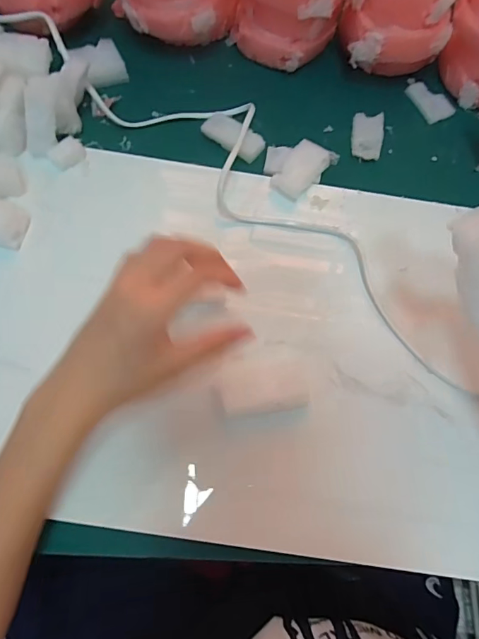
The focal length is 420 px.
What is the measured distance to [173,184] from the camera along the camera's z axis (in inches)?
15.32

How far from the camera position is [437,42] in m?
0.401

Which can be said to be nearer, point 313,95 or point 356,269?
point 356,269

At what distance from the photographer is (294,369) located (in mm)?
315

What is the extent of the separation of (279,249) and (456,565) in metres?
0.262

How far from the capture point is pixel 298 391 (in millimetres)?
311

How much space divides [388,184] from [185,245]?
245 mm

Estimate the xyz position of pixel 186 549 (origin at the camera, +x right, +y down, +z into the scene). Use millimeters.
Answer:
(-35, 152, 281)

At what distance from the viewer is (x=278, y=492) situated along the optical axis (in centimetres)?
29.4

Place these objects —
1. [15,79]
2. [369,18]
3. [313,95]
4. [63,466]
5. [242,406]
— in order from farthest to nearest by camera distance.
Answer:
[313,95] → [369,18] → [15,79] → [242,406] → [63,466]

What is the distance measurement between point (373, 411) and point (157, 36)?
401 mm

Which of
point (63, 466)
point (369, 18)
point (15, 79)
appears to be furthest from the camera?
point (369, 18)

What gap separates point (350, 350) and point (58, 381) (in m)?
0.211

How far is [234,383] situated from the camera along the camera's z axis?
30.0cm

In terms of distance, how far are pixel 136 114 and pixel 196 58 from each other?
9.6cm

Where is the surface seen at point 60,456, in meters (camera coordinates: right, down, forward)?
(-0.098, 0.075, 0.233)

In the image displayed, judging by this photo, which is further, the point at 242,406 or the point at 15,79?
the point at 15,79

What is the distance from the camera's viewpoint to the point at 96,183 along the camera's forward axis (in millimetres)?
381

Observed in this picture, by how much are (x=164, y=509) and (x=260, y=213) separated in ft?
0.809

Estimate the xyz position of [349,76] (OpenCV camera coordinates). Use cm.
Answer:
(11.5, -25.3, 44.2)

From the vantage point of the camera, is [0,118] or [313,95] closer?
[0,118]

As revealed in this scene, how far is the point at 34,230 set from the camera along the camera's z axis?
1.159ft

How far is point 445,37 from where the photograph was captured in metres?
0.398
